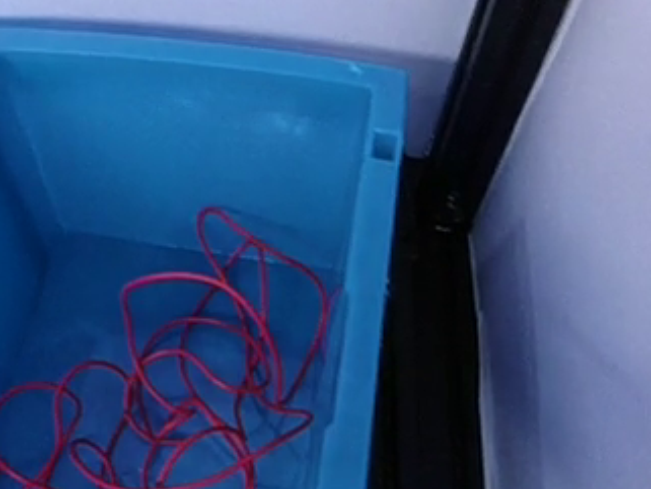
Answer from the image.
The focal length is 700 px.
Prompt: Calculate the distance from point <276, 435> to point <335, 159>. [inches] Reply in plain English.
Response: A string stretched from point <276, 435> to point <335, 159> would measure 4.3 inches.

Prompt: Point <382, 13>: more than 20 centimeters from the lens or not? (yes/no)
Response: yes

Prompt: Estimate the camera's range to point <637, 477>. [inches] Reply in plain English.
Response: The range from the camera to point <637, 477> is 7.2 inches.

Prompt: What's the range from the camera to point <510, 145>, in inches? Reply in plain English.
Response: The distance between the lens and point <510, 145> is 13.0 inches.

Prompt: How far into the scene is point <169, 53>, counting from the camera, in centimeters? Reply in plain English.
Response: Measured from the camera, point <169, 53> is 22.3 centimeters away.

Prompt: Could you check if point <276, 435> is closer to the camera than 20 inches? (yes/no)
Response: yes

